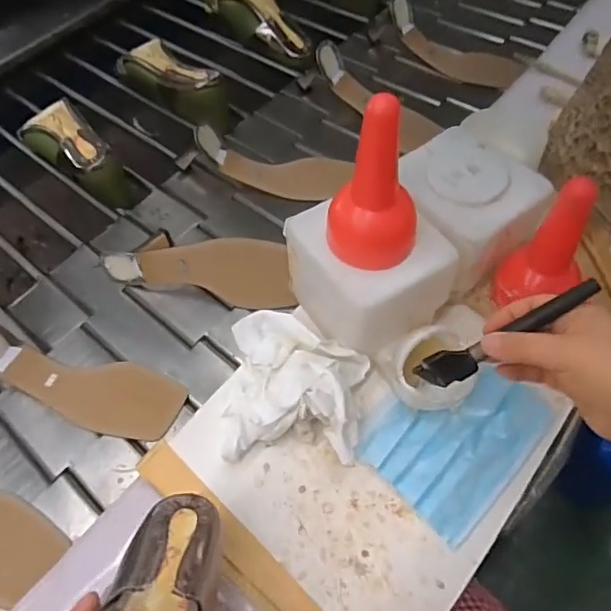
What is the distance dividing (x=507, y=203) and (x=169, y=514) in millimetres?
369

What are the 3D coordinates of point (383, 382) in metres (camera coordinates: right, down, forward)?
(0.072, 0.071, 0.482)

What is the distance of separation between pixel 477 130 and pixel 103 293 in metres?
0.491

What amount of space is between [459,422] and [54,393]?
0.408 m

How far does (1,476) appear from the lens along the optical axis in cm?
50.7

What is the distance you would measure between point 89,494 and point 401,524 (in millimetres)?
296

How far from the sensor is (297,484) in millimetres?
437

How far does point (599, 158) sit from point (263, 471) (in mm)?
463

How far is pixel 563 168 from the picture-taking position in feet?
1.910

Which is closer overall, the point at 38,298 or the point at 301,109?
the point at 38,298

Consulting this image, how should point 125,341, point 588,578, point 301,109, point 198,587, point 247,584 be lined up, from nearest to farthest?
point 198,587, point 247,584, point 125,341, point 301,109, point 588,578

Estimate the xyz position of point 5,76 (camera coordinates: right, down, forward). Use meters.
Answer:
(-0.509, -0.389, 0.847)

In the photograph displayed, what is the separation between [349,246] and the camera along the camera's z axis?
40.8 centimetres

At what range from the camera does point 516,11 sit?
2.915 ft

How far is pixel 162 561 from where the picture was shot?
0.321 meters

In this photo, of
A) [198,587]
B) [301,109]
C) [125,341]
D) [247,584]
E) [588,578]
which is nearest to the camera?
[198,587]

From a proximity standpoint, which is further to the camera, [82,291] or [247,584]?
[82,291]

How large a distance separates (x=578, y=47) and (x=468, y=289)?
452 mm

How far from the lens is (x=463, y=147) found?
0.485m

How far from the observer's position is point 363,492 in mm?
433

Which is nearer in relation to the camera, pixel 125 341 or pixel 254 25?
pixel 125 341

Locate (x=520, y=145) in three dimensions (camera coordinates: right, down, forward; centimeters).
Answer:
(24.8, -18.5, 60.7)

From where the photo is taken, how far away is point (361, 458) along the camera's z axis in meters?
0.442
